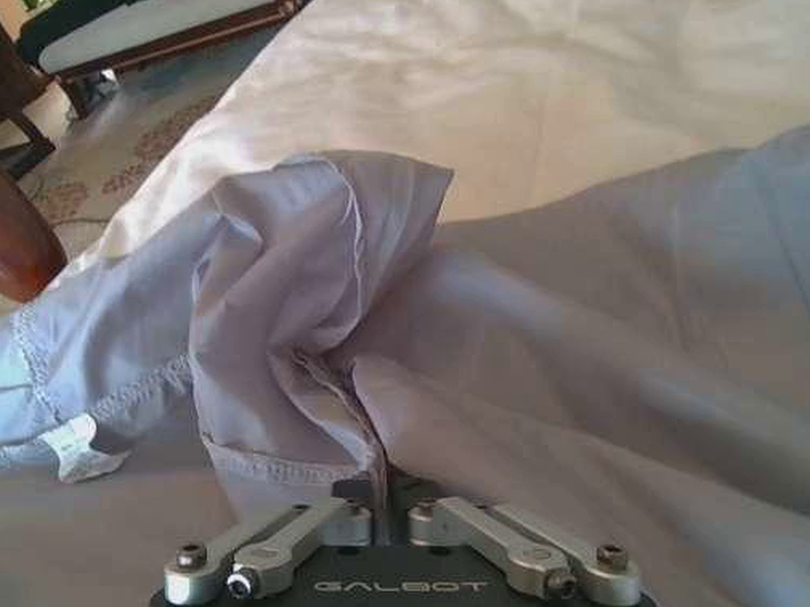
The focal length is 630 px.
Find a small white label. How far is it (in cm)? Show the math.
Position in the image: (79, 461)
Edges: (71, 421), (98, 475)
Size in the image = √((98 - 71)² + (475 - 421)²) = 60 px
Actual size ≈ 2.8 cm
Distance from the camera = focal length · actual size / size in the image = 630 · 2.8 / 60 = 29.4 cm
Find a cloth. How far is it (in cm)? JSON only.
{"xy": [624, 358], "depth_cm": 22.8}
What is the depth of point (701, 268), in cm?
25.7
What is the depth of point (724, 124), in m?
0.370
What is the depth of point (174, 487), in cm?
26.8
